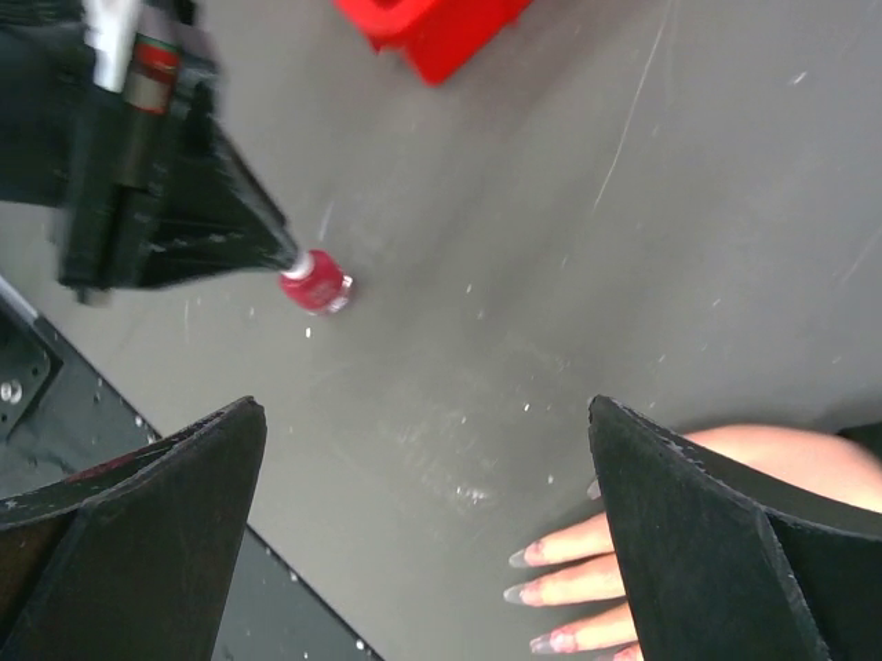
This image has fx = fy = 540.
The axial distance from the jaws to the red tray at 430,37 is 220 mm.
